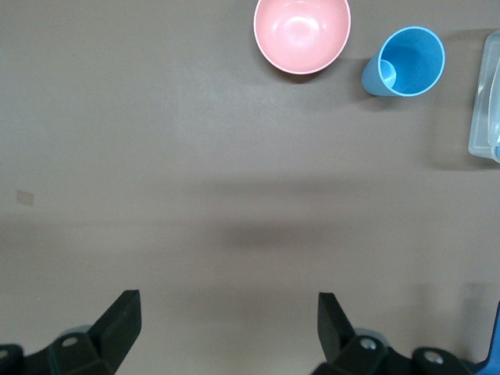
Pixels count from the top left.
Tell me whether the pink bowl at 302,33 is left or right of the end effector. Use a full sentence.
Aligning the TCP with the pink bowl at 302,33 requires a shift to the right.

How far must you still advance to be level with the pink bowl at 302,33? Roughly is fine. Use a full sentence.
The forward distance from the fingertips along the gripper's pointing direction to the pink bowl at 302,33 is 13 inches.

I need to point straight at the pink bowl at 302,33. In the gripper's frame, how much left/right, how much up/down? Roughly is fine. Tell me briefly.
The gripper should go 4 inches right and 10 inches up.

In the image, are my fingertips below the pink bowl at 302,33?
Yes.

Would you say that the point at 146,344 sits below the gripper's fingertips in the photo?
Yes.

